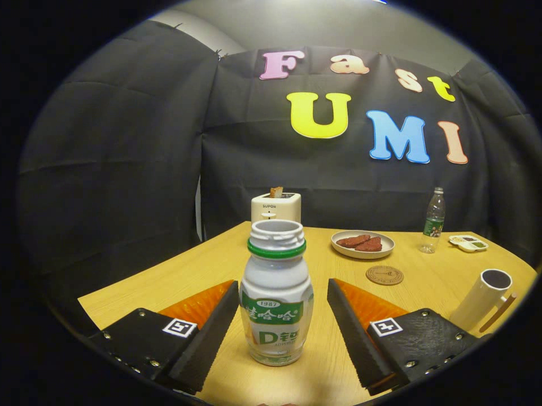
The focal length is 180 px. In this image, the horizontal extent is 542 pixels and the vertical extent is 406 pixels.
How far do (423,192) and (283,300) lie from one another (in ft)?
2.909

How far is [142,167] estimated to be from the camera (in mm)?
596

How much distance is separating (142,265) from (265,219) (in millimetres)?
613

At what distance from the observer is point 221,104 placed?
32.94 inches

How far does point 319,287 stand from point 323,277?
4.1 cm

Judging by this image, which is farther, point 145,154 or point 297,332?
point 145,154

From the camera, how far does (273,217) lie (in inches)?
17.62

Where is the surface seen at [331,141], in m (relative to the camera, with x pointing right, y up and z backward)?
(0.257, 0.309, -0.732)

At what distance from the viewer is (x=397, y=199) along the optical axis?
681mm

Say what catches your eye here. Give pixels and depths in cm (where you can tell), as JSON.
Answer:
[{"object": "bottle", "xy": [276, 293], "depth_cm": 10.5}, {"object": "worktop", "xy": [191, 270], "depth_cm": 34.2}, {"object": "little tray", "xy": [467, 243]}]

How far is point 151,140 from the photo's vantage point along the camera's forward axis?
1.991 ft

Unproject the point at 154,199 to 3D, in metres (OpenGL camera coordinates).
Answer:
(-0.488, 0.023, -0.662)

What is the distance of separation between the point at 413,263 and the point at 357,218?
42.2 centimetres

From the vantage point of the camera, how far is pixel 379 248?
1.381ft

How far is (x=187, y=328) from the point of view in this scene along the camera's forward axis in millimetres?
65

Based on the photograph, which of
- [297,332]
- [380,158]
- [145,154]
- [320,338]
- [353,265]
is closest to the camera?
[297,332]

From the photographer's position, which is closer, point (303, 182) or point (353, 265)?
point (353, 265)

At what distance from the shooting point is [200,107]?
80.3 cm
